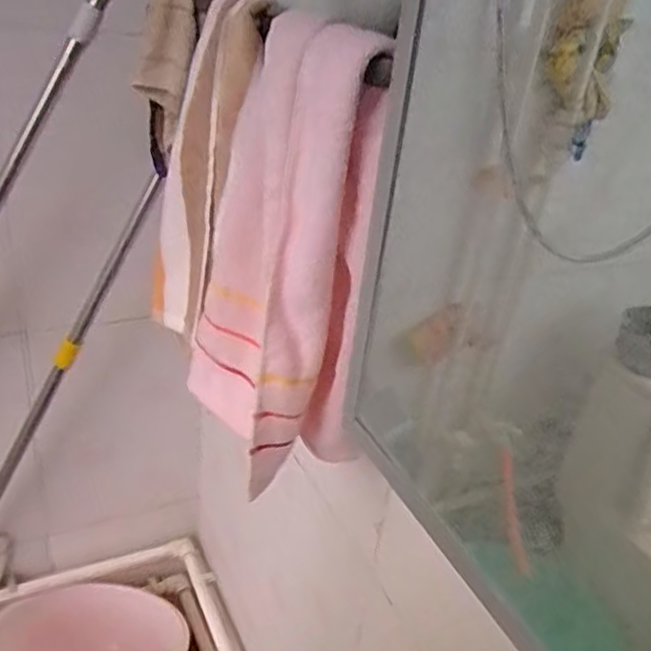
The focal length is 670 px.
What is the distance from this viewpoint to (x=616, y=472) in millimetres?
1759

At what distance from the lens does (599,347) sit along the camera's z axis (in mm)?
1627

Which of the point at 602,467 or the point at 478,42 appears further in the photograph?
the point at 602,467

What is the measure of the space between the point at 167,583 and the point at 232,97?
1154mm

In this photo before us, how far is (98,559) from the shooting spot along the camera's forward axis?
4.358 ft

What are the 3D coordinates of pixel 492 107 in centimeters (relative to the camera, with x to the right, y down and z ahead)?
(30.8, -40.3, 124.1)

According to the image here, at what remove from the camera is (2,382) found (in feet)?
3.738

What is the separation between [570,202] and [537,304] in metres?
0.246

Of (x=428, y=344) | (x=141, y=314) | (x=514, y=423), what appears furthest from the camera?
(x=514, y=423)

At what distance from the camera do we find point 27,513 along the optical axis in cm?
123.1

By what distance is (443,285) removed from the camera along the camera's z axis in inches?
56.08

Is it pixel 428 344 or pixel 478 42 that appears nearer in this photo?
pixel 478 42

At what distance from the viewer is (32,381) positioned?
1.154 meters

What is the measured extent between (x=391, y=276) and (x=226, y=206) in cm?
81.8

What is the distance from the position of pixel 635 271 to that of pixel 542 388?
362 mm

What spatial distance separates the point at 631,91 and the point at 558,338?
0.570 m

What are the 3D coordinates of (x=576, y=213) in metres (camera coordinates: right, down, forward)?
(0.529, -0.237, 1.418)

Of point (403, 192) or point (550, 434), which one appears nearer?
point (403, 192)

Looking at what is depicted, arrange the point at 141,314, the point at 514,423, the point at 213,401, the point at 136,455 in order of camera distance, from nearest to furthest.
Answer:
1. the point at 213,401
2. the point at 141,314
3. the point at 136,455
4. the point at 514,423

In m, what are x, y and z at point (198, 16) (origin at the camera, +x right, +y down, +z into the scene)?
(-0.136, -0.330, 0.716)

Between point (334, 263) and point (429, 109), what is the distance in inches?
31.28

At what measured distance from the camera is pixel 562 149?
134.0 cm

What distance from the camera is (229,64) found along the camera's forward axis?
1.937 ft
